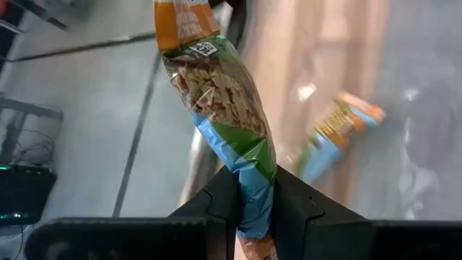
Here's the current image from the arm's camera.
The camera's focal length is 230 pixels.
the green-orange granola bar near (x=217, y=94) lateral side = left
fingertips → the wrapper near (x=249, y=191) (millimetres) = 28
